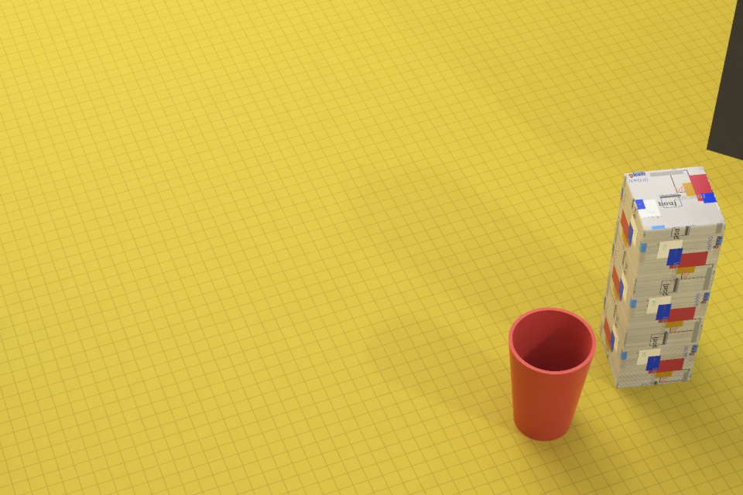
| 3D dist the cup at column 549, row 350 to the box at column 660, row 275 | 0.12 m |
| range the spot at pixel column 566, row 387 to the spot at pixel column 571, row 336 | 0.05 m |
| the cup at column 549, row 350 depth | 1.32 m |
